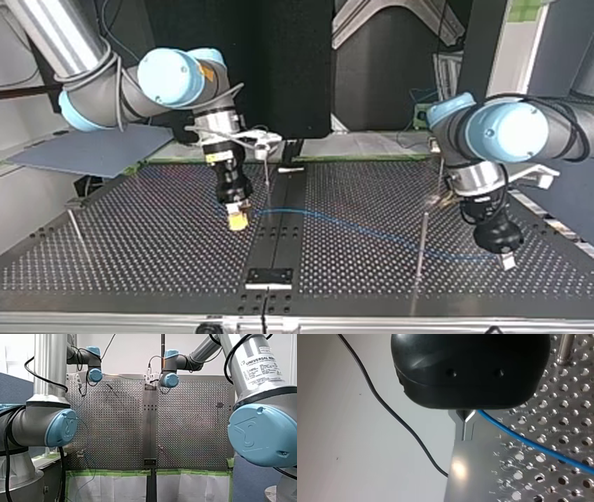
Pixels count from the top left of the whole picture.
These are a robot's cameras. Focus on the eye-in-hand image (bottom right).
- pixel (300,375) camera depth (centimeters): 72.3
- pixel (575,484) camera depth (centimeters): 19.5
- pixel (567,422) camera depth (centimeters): 21.8
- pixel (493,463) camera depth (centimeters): 22.5
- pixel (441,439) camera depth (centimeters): 49.3
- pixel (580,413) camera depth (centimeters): 21.7
